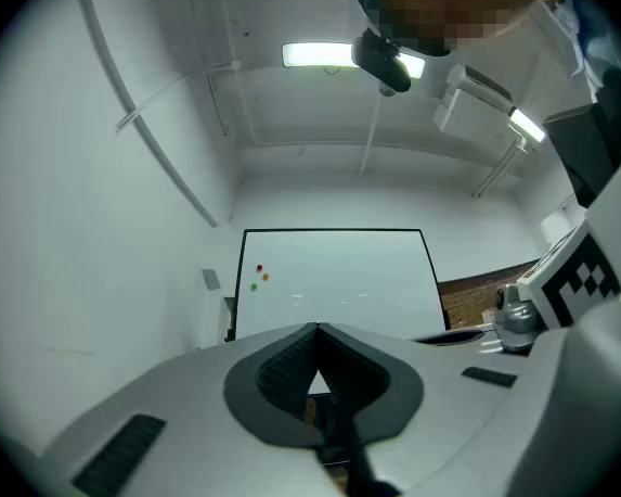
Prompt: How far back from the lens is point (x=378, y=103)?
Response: ~47.2 in

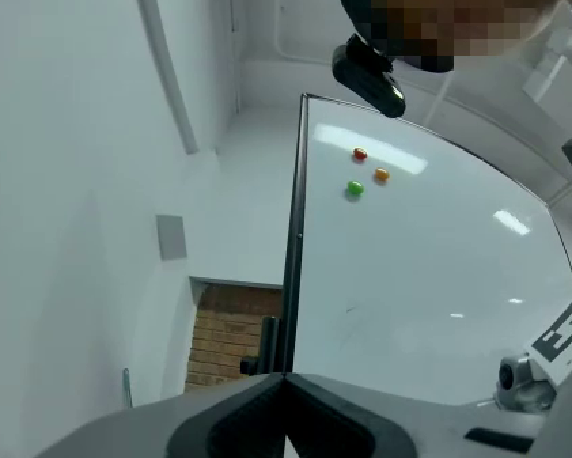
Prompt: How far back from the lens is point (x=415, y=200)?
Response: ~13.8 in

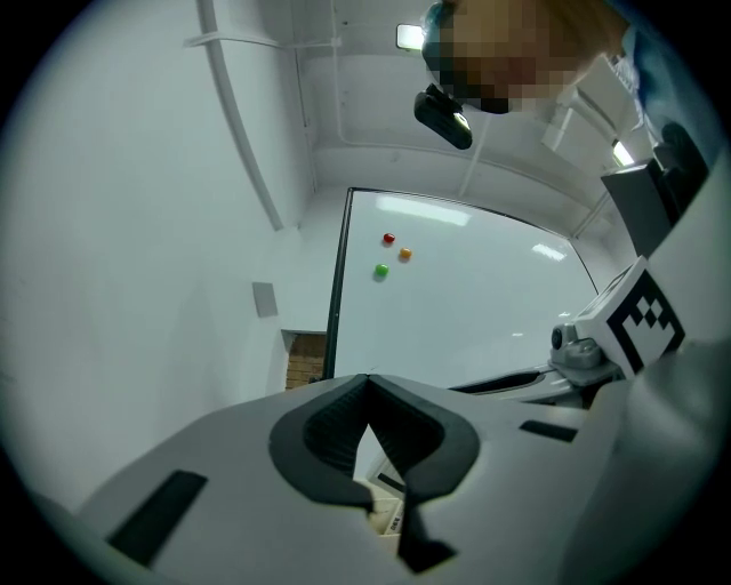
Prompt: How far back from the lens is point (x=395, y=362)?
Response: ~11.1 in

